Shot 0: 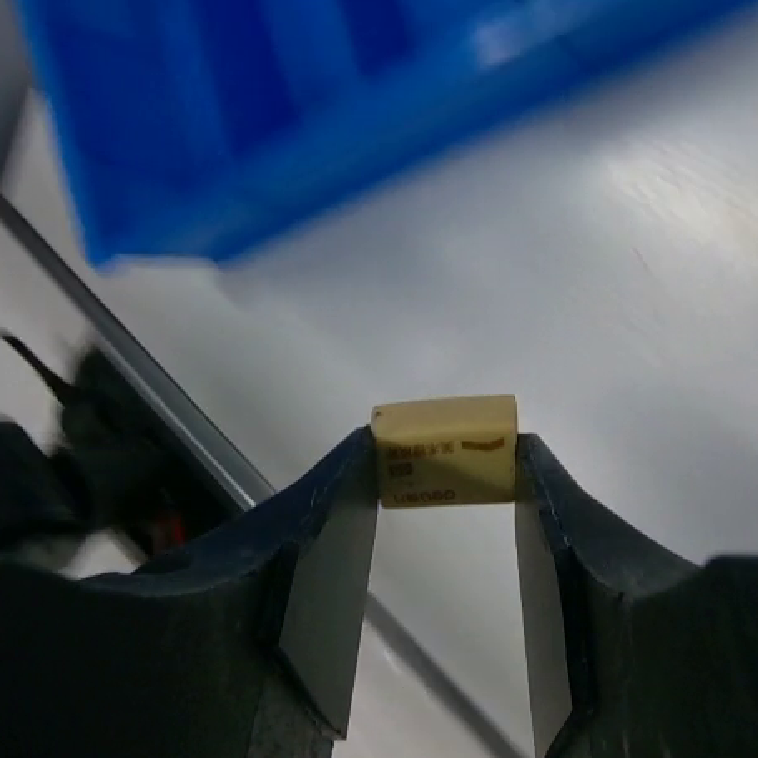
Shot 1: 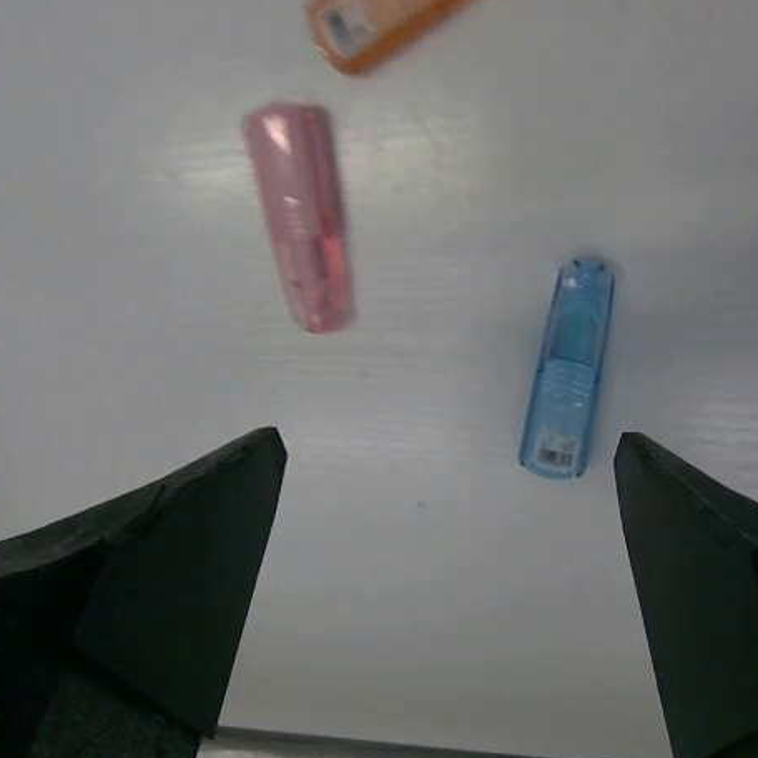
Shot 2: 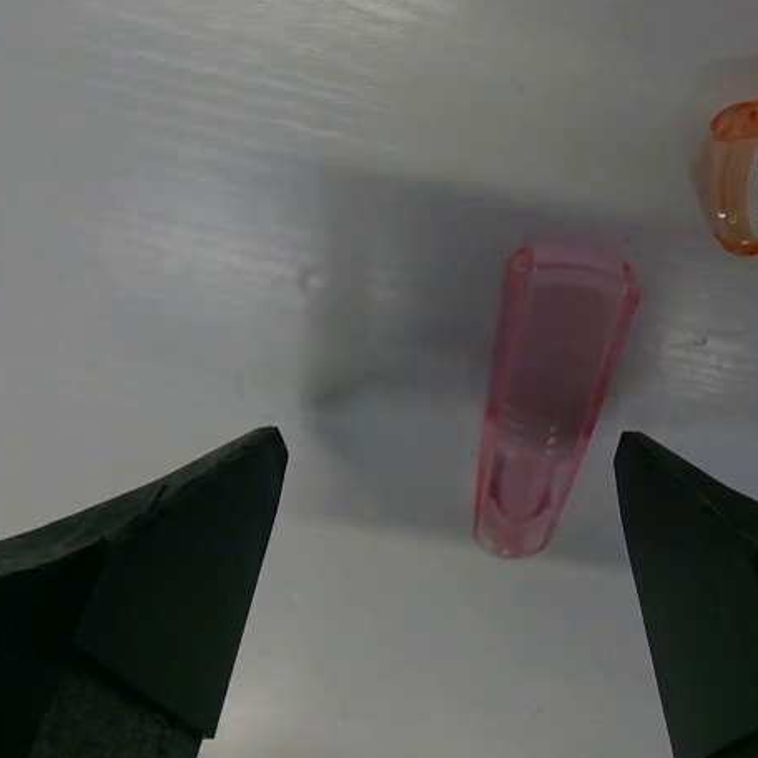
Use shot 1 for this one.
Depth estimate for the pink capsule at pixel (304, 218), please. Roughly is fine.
The distance from the camera to the pink capsule at pixel (304, 218) comes out to 24 centimetres.
